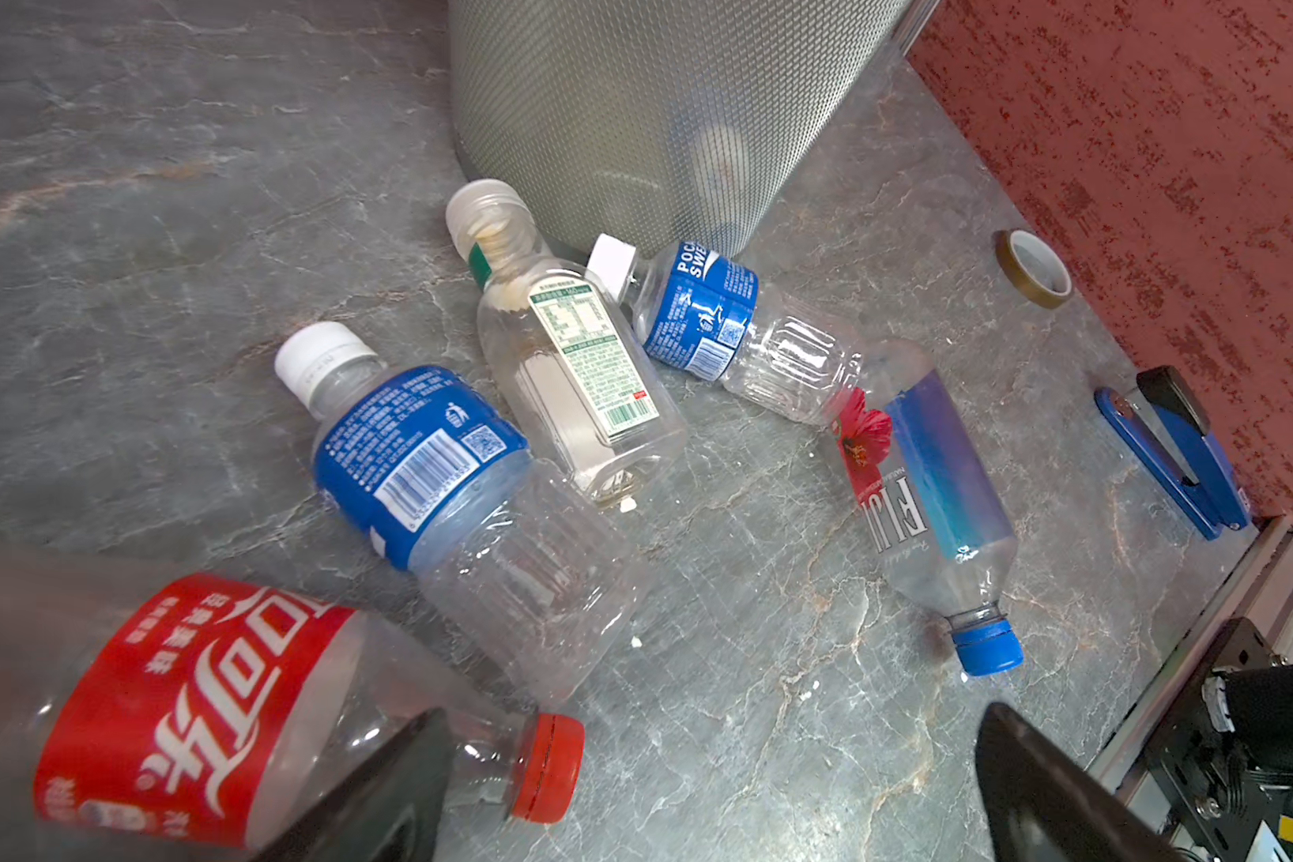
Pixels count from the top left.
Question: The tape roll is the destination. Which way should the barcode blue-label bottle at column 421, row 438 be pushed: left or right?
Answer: right

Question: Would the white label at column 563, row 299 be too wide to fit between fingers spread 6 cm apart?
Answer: no

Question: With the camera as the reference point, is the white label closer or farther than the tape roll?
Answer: closer

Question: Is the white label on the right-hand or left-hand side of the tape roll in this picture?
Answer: left

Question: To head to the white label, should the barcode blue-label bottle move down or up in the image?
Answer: up

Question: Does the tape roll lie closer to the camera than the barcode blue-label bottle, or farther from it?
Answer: farther

